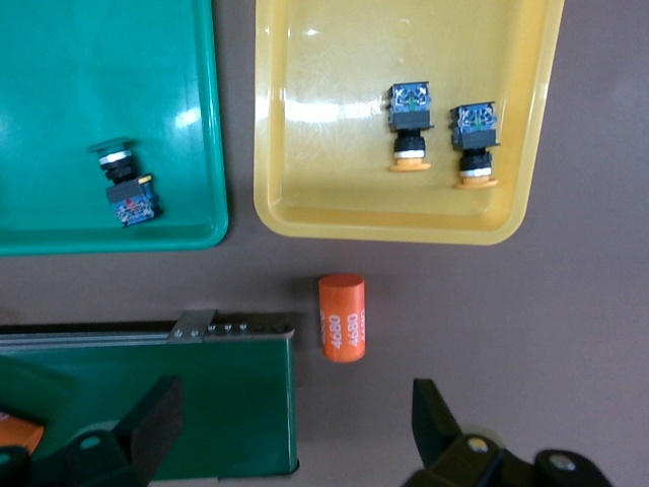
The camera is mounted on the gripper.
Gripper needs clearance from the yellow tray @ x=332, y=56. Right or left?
left
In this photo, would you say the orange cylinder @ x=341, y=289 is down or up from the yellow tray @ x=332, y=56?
down
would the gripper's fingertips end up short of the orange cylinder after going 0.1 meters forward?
yes
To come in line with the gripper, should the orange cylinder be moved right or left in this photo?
left
